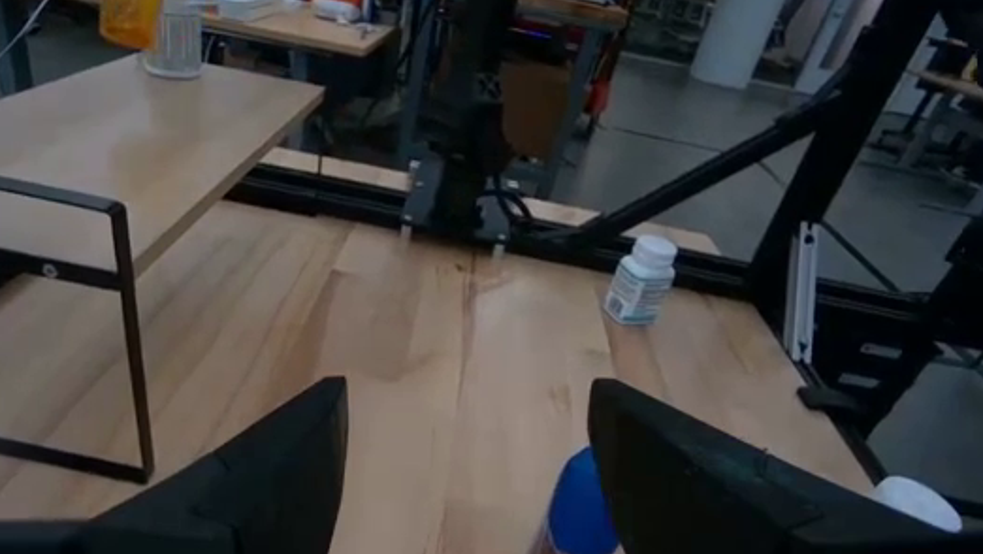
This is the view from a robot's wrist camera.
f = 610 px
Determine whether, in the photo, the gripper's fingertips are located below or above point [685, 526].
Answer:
above
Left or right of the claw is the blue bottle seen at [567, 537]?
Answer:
right
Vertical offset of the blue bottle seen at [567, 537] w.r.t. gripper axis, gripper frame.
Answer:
down by 15.5 centimetres
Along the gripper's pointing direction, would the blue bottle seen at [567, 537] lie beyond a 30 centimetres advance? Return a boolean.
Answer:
false
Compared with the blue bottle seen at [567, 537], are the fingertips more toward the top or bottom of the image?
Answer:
top
